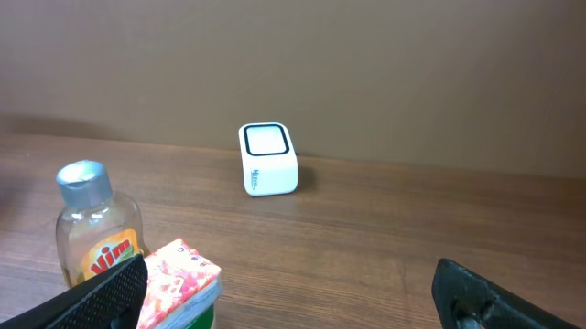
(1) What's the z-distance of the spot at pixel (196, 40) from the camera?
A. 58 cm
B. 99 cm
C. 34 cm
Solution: A.
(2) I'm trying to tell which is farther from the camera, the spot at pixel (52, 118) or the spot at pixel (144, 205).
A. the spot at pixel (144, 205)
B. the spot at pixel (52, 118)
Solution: B.
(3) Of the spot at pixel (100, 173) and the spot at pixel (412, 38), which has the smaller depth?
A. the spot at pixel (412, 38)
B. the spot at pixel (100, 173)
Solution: B.
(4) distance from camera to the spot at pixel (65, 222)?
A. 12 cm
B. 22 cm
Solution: B.
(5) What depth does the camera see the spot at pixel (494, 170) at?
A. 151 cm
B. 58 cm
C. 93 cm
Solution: B.
